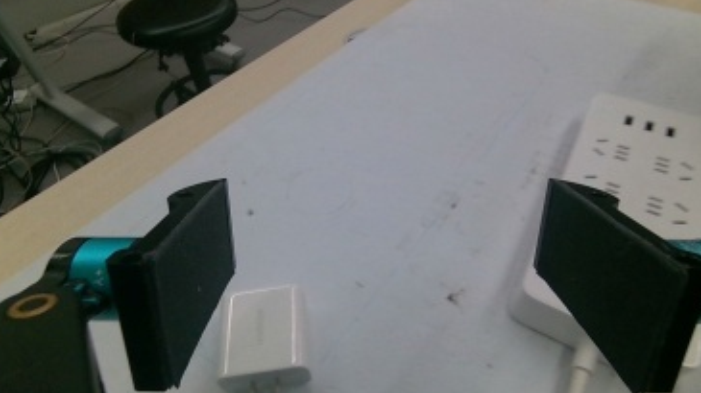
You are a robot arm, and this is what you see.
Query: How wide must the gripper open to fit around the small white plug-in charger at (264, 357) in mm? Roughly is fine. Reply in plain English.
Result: The physical width of the small white plug-in charger at (264, 357) comes out to 42 mm.
